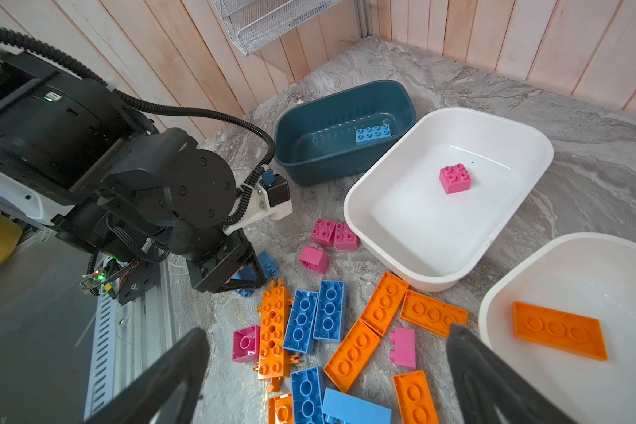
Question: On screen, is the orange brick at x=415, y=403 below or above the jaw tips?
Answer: In the photo, the orange brick at x=415, y=403 is below the jaw tips.

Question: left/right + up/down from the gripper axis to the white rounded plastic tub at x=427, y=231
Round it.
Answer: It's 14 centimetres right and 10 centimetres down in the gripper's frame.

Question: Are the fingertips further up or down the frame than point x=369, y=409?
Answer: In the frame, the fingertips appear further up.

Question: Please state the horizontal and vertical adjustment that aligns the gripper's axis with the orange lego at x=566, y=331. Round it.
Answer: The in-plane displacement from the gripper axis to the orange lego at x=566, y=331 amounts to 23 centimetres right and 12 centimetres down.

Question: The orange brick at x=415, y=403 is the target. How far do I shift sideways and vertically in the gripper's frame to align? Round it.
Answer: The alignment correction needed for the orange brick at x=415, y=403 in the gripper's own frame is 9 centimetres right and 18 centimetres down.

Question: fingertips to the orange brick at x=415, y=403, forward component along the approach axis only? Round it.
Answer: 6 centimetres ahead.

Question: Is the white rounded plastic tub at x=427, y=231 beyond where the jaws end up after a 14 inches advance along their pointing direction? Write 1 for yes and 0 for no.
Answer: 0

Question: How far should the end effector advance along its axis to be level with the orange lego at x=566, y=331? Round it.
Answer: 9 centimetres ahead.

